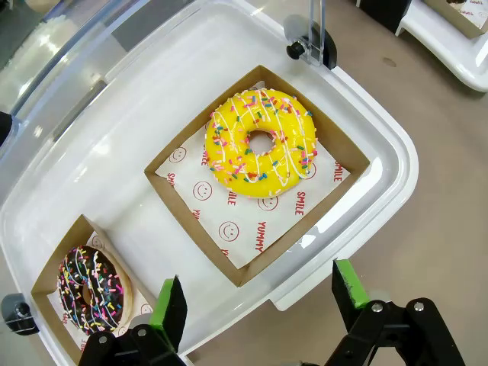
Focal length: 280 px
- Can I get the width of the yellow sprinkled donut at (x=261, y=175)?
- about 8.9 centimetres
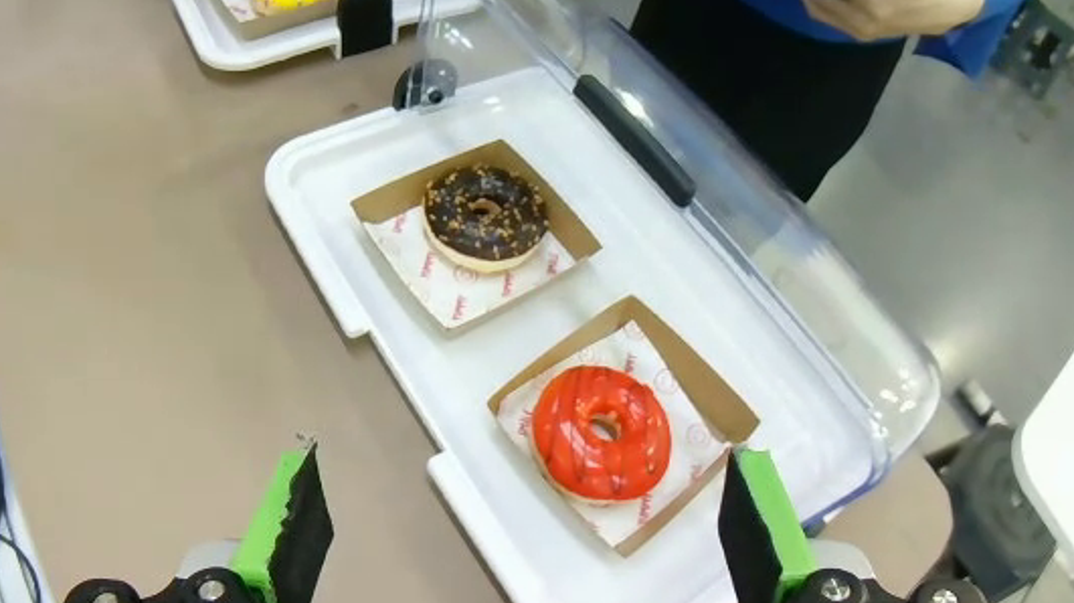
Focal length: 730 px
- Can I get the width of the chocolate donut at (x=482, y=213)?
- about 8.9 centimetres
